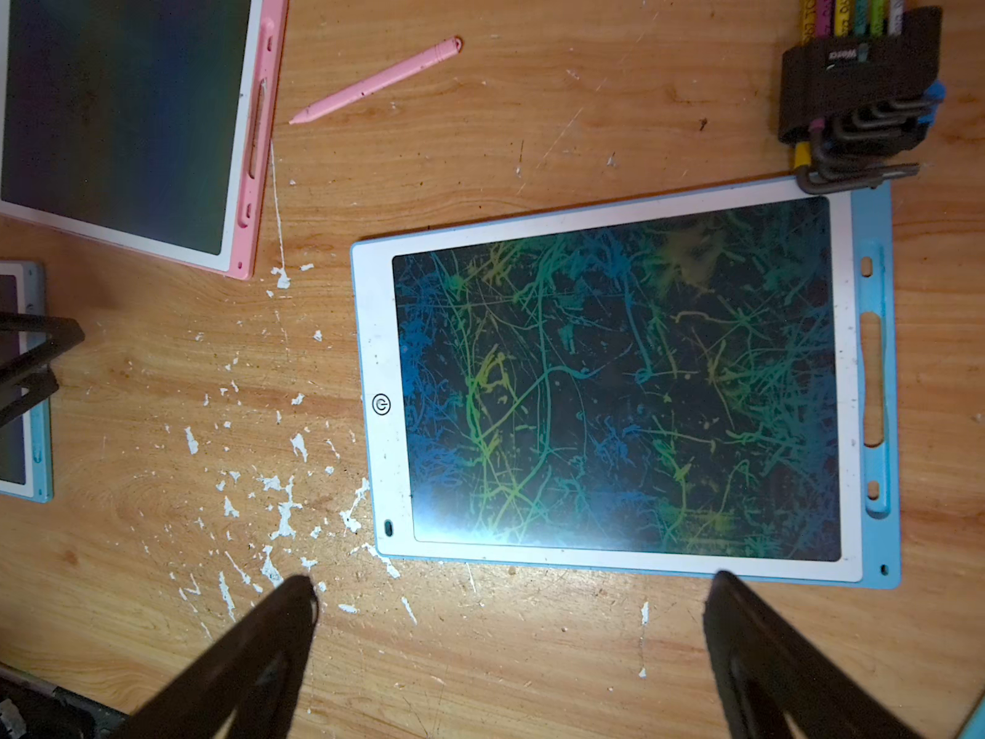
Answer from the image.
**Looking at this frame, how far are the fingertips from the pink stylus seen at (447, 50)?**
26.6 cm

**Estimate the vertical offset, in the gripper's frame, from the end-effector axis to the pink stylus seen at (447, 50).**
13.2 cm up

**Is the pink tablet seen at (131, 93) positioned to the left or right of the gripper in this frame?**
left

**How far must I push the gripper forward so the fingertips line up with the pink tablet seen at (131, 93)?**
29.1 cm

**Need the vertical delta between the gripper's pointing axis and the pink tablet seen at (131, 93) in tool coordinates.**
11.8 cm up

